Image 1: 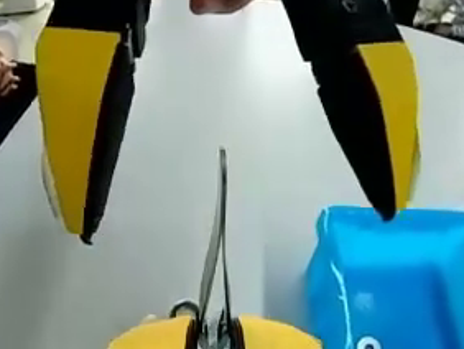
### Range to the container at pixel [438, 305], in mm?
198

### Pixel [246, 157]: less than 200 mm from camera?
no

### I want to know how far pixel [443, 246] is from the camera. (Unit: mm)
206

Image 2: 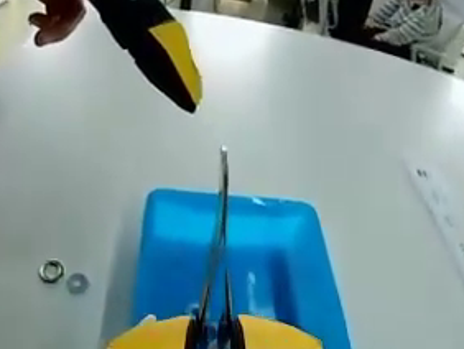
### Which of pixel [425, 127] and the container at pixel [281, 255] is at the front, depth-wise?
container at pixel [281, 255]

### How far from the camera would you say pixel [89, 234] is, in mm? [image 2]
255

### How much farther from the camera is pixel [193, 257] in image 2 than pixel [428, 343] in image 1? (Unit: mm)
81

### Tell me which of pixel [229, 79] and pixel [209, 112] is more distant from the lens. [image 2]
pixel [229, 79]

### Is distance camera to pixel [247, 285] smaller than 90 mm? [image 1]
no

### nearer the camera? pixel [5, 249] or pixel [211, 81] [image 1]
pixel [5, 249]

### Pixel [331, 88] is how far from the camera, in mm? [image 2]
549

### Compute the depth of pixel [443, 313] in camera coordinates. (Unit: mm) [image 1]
193

